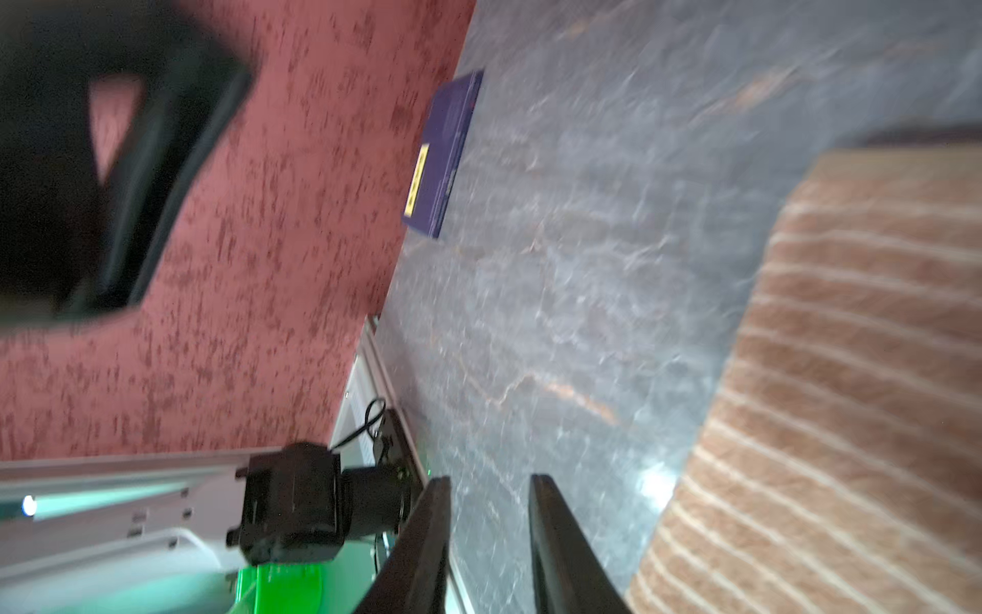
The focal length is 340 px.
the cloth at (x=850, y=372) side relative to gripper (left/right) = right
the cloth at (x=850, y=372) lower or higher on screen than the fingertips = higher
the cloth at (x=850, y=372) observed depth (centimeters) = 11
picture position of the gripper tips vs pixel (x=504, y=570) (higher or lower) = higher
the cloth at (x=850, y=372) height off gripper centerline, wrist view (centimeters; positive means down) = -2
